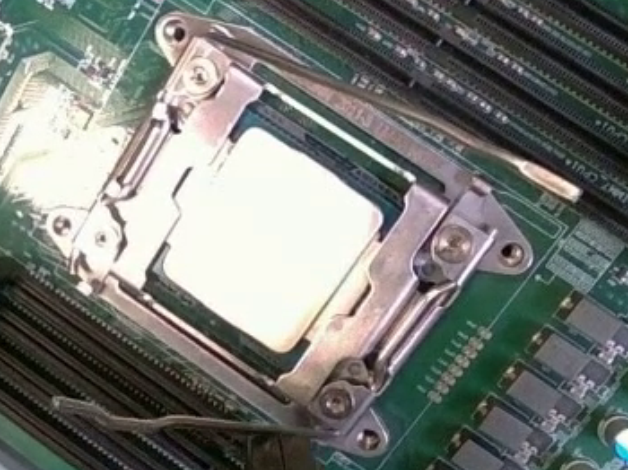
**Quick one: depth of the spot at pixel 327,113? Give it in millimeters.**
166

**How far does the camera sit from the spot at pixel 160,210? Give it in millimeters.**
168

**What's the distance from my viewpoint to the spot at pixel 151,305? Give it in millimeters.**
173

